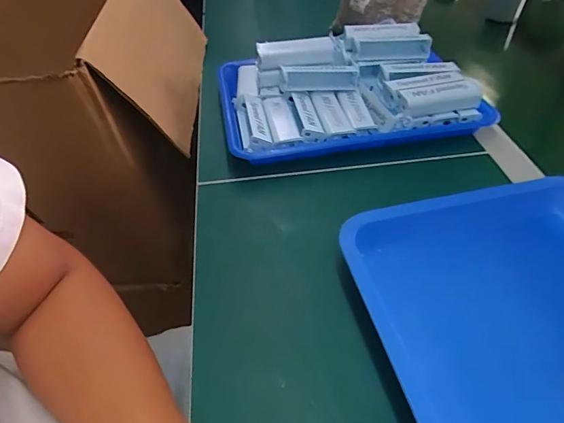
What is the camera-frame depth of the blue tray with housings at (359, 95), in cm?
55.1
